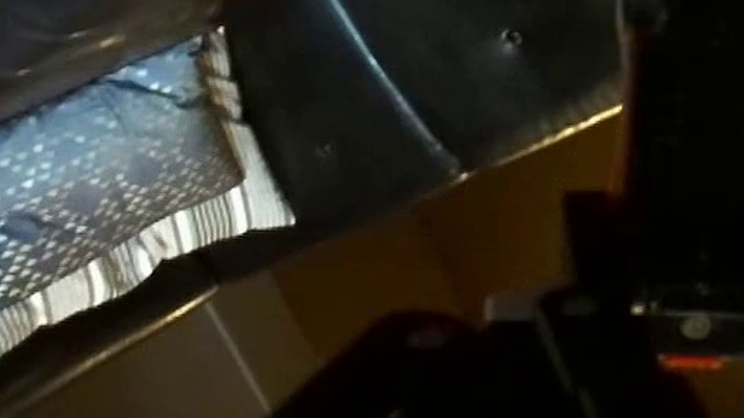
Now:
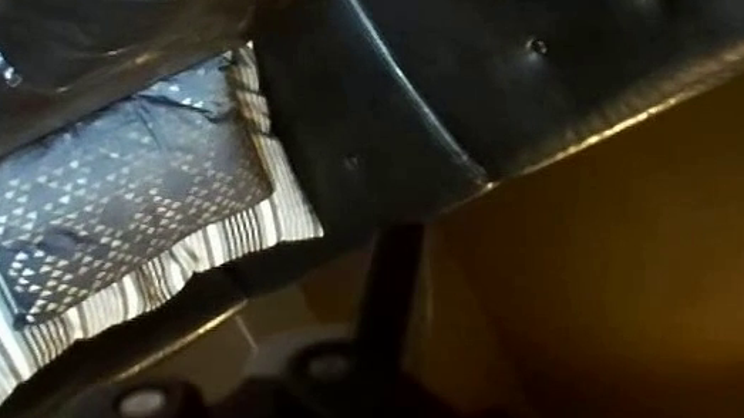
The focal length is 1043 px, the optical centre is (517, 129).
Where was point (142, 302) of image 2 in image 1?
[109, 288]
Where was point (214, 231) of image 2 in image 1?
[182, 217]
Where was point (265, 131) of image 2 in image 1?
[235, 118]
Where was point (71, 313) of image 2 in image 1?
[35, 299]
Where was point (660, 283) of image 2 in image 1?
hidden
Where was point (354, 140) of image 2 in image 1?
[326, 128]
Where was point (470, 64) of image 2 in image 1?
[443, 54]
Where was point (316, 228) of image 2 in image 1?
[288, 216]
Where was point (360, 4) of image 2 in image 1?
out of view
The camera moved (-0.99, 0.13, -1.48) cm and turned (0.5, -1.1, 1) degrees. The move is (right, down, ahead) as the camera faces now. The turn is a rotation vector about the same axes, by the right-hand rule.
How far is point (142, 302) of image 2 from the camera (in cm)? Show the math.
In image 1: (109, 288)
Lens distortion: small
Without the rotation = (109, 288) rotated by (-0.5, 1.1, -1) degrees = (134, 303)
Parallax in x = 134 - 142 = -8 px, too small to triangulate
Depth ~ 153.5 cm
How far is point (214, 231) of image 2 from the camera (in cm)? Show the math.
In image 1: (182, 217)
Lens distortion: small
Without the rotation = (182, 217) rotated by (-0.5, 1.1, -1) degrees = (205, 231)
Parallax in x = 205 - 214 = -9 px, too small to triangulate
Depth ~ 158.0 cm
